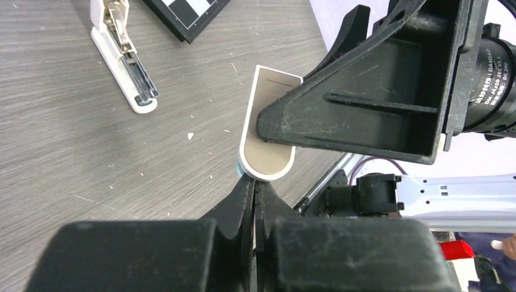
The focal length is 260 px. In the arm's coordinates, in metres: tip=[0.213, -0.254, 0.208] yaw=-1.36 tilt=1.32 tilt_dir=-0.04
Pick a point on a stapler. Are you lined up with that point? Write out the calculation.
Stapler: at (117, 59)
Spot straight below the gripper: (126, 207)
Offset right in the picture: about -0.045 m
Offset up in the picture: about 0.151 m
Picture right, in the arm's axes = (cos(yaw), sin(yaw)) = (cos(-1.36), sin(-1.36)) = (0.209, -0.978)
Picture up, in the arm's axes = (-sin(yaw), cos(yaw)) = (0.978, 0.209)
Move = offset right * picture right + offset up * picture up = -0.045 * (0.209, -0.978) + 0.151 * (0.978, 0.209) = (0.138, 0.076) m
Goal = tip + move = (0.213, -0.254) + (0.138, 0.076) = (0.351, -0.178) m
Distance to move = sqrt(0.138^2 + 0.076^2) = 0.158 m
Lined up (within 0.02 m)? 0.158 >= 0.02, so no
